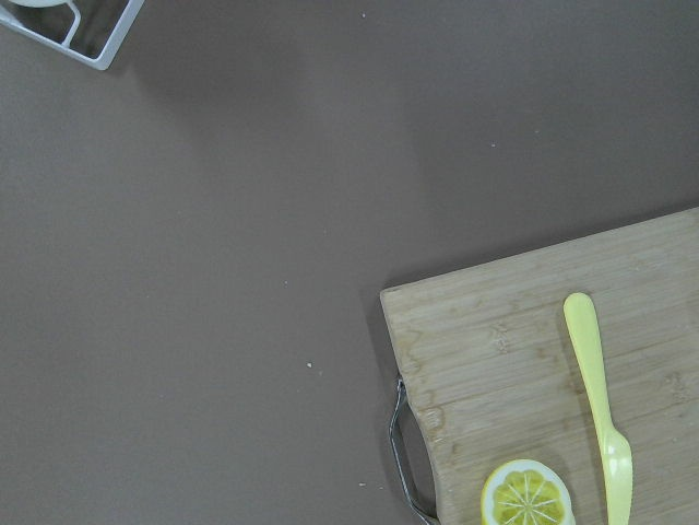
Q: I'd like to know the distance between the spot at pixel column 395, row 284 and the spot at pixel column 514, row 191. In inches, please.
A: It comes to 4 in.
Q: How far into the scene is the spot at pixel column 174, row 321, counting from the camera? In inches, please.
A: Roughly 14 in from the viewpoint.
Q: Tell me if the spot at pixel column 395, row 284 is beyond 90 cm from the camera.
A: No
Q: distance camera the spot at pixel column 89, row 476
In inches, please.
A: About 13 in from the camera.
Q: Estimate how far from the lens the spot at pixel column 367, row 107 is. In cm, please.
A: Looks like 37 cm.
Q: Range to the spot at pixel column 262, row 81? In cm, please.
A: 36 cm, roughly.
